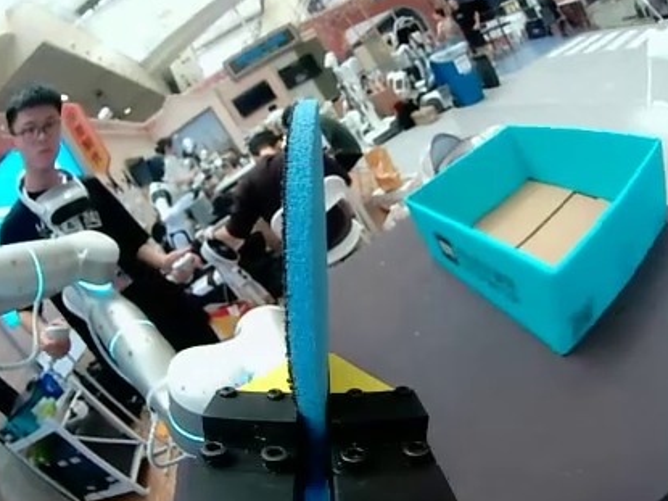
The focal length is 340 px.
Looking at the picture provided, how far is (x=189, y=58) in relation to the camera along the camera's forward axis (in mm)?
6060

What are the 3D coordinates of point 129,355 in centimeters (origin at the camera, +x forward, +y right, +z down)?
(44.6, -31.8, 17.0)

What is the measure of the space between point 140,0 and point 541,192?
25.207ft

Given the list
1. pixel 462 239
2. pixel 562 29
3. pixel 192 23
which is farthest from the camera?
pixel 192 23

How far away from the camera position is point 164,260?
96.1cm

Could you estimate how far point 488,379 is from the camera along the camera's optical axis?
14.97 inches

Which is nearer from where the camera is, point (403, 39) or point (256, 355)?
point (256, 355)

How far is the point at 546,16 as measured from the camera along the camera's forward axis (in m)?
4.09

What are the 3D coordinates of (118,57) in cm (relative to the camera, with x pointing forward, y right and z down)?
(509.4, -441.9, -394.0)

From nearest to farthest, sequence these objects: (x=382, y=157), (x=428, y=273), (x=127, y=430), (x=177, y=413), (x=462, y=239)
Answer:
1. (x=177, y=413)
2. (x=462, y=239)
3. (x=428, y=273)
4. (x=127, y=430)
5. (x=382, y=157)

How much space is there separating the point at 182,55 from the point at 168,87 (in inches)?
31.58

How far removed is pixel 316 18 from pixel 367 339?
690.4cm

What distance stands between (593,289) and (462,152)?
1360mm

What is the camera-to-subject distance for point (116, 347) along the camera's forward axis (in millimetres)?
455

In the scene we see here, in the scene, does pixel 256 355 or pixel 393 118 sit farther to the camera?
pixel 393 118

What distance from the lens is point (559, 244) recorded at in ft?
1.54

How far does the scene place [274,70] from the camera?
6206 millimetres

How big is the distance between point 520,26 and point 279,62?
4911 millimetres

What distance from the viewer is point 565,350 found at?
1.076 feet

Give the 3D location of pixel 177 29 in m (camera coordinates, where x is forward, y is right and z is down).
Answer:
(5.315, -3.160, -4.488)

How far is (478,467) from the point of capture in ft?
0.95

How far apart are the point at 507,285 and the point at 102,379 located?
278.6cm

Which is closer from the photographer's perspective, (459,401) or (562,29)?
(459,401)
